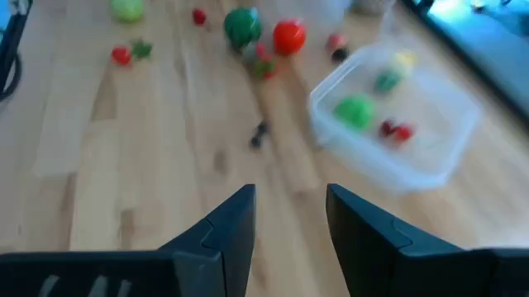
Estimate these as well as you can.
(1) Report the horizontal and vertical correction that brings the gripper in line with the dark berry near 340,54. A rough figure will do.
Solution: 11 centimeters right; 5 centimeters up
(2) Is the green fruit near 353,111 left or right of the robot hand?
Solution: Right
(3) In the tool frame, what's the up-or-down component of the offset to the small red round fruit near 289,31 from the tool axis? A rough figure will do.
Solution: 8 centimeters up
(4) would 97 centimeters of forward travel leave the gripper short of the dark berry near 340,54
Answer yes or no.
Solution: No
(5) 20 centimeters forward along the gripper axis — would that still leave it short of the small red round fruit near 289,31? Answer yes or no.
Solution: Yes
(6) Moving forward 32 centimeters along where it's aimed, does the hand stay short of the green fruit near 353,111? Answer yes or no.
Solution: No
